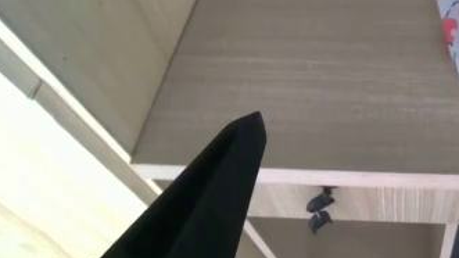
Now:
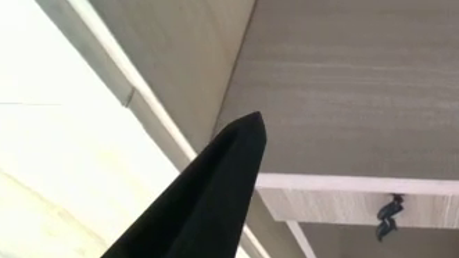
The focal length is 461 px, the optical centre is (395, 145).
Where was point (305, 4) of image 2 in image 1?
[247, 0]
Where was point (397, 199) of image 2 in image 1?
[326, 191]
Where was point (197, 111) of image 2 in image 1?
[123, 105]
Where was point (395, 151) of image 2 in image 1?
[321, 144]
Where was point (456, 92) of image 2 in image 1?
[387, 85]
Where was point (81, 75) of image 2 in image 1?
out of view
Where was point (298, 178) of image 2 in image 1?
hidden
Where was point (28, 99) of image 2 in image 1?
out of view
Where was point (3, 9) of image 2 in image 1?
out of view
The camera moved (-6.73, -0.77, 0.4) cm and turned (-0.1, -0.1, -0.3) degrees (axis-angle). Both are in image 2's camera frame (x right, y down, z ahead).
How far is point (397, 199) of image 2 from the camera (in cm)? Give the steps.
In image 1: (326, 191)
Lens distortion: small
Corrected for the turn = (326, 191) rotated by (0.1, 0.1, 0.3) degrees = (327, 190)
Disparity in x = 327 - 397 = -70 px
Pixels from centre = 327 - 395 = -68 px
Depth = (focal length · move right - pixels from centre · move ahead) / disparity = (461 · (-6.73) - (-68) · 0.4) / (-70) = (-3102.53 - (-27.2)) / (-70) = -3075.33 / (-70) = 43.9 cm
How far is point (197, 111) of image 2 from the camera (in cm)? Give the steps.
In image 1: (123, 105)
Lens distortion: small
Corrected for the turn = (123, 105) rotated by (0.1, 0.1, 0.3) degrees = (124, 103)
Disparity in x = 124 - 197 = -73 px
Pixels from centre = 124 - 395 = -271 px
Depth = (focal length · move right - pixels from centre · move ahead) / disparity = (461 · (-6.73) - (-271) · 0.4) / (-73) = (-3102.53 - (-108.4)) / (-73) = -2994.13 / (-73) = 41.0 cm
